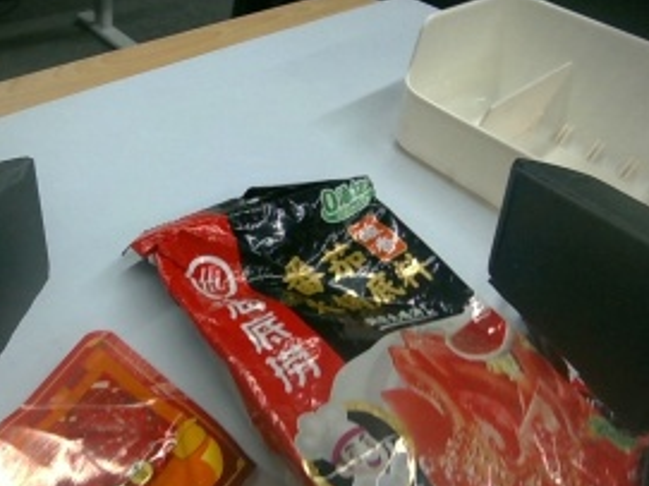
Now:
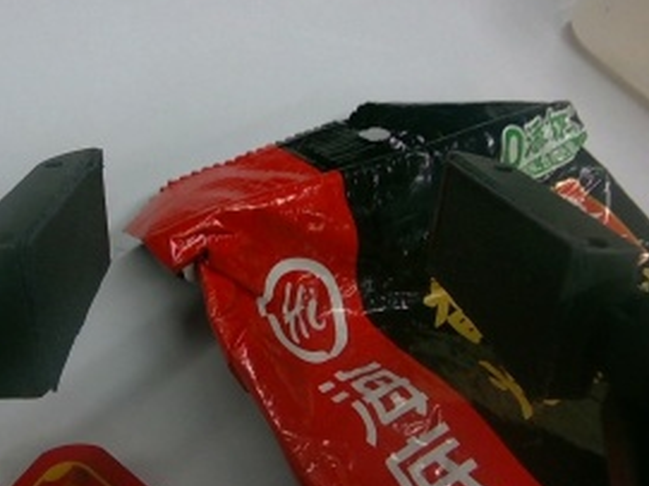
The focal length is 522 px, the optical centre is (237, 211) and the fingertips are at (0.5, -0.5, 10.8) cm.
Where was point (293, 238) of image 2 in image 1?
[204, 246]
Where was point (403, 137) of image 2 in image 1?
[266, 199]
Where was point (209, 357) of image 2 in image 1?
[173, 309]
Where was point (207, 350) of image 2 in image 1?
[172, 307]
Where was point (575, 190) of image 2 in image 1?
[371, 220]
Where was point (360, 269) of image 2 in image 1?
[242, 261]
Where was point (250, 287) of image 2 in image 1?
[181, 264]
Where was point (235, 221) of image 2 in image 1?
[171, 235]
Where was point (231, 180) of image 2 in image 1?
[172, 223]
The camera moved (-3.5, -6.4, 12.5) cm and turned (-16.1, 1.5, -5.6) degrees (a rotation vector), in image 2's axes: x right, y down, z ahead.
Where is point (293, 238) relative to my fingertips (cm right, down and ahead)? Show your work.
Match in image 1: (204, 246)
Lens distortion: small
With the camera's turn undone = (204, 246) rotated by (16.1, -1.5, 5.6) degrees = (193, 93)
Parallax in y = 93 - 238 = -145 px
Pixels from centre = 93 - 211 = -118 px
Depth = (focal length * move down - pixels from centre * move ahead) / parallax = (522 * (-6.4) - (-118) * 12.5) / (-145) = (-3340.8 - (-1475)) / (-145) = -1865.8 / (-145) = 12.9 cm
Right of the camera = (x - centre x) * depth / focal length = (293 - 237) * 12.9 / 522 = 1.4 cm
Down from the camera = (y - centre y) * depth / focal length = (238 - 211) * 12.9 / 522 = 0.7 cm
From the fingertips = (right, down, depth) - fingertips = (1.4, 0.7, 12.9) - (0.5, -0.5, 10.8) = (0.9, 1.2, 2.1) cm
Is that point where the fingertips would close? no
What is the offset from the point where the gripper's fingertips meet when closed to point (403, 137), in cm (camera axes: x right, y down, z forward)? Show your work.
Match in image 1: (266, 199)
Lens distortion: small
With the camera's turn undone = (266, 199) rotated by (16.1, -1.5, 5.6) degrees = (262, 50)
Parallax in x = 262 - 403 = -141 px
Pixels from centre = 262 - 237 = 25 px
Depth = (focal length * move right - pixels from centre * move ahead) / parallax = (522 * (-3.5) - 25 * 12.5) / (-141) = (-1827 - 312.5) / (-141) = -2139.5 / (-141) = 15.2 cm
Right of the camera = (x - centre x) * depth / focal length = (403 - 237) * 15.2 / 522 = 4.8 cm
Down from the camera = (y - centre y) * depth / focal length = (137 - 211) * 15.2 / 522 = -2.2 cm
From the fingertips = (right, down, depth) - fingertips = (4.8, -2.2, 15.2) - (0.5, -0.5, 10.8) = (4.3, -1.7, 4.4) cm
Is that point where the fingertips would close? no
